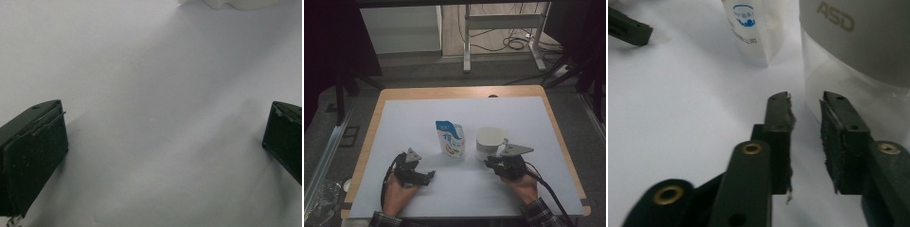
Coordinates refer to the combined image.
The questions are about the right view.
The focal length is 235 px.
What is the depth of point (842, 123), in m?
0.079
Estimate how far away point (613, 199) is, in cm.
13.6
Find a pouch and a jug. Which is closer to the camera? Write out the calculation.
Pouch: pixel (754, 12), depth ≈ 15.6 cm
Jug: pixel (901, 28), depth ≈ 7.9 cm
Compare the depths: 7.9 < 15.6
Closer to the camera: jug
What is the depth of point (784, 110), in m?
0.091
